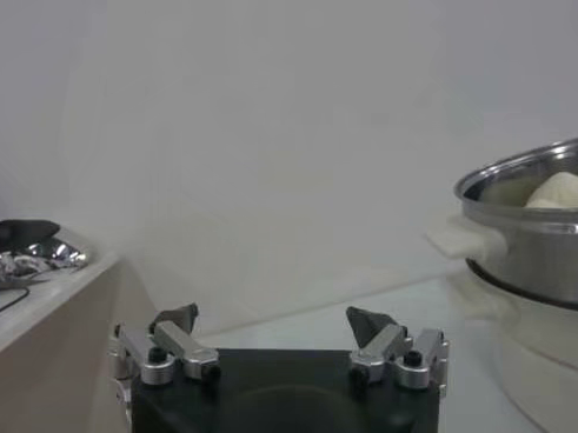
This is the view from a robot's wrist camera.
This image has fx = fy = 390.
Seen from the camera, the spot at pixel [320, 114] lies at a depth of 65.0 cm.
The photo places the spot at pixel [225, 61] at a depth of 63.1 cm.
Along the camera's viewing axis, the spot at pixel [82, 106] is 64.1 cm out.
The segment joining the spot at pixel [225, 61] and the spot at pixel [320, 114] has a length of 18.0 cm.
